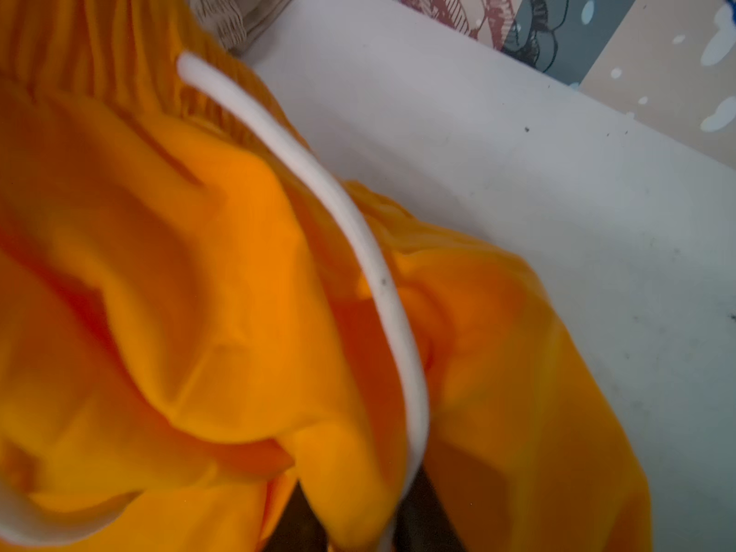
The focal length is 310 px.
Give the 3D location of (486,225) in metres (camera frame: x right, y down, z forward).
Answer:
(0.092, -0.037, 0.242)

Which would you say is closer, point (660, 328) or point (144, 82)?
point (144, 82)

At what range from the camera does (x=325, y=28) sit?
1.051ft

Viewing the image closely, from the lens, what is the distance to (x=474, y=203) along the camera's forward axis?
0.816ft

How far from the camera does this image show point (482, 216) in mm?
245

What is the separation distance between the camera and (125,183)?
0.210 feet

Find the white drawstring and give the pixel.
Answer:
(380, 267)

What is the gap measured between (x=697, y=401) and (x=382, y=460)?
248 millimetres

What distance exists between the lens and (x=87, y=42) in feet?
0.20

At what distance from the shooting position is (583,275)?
231 mm

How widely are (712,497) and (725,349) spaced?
0.303 ft

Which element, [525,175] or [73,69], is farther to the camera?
[525,175]

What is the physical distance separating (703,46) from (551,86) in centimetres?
10.7

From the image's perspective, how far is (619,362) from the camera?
0.21m

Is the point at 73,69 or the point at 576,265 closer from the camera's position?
the point at 73,69

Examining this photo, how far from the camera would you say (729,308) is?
8.97 inches

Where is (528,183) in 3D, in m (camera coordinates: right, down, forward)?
(0.134, -0.072, 0.260)

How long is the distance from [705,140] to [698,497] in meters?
0.29
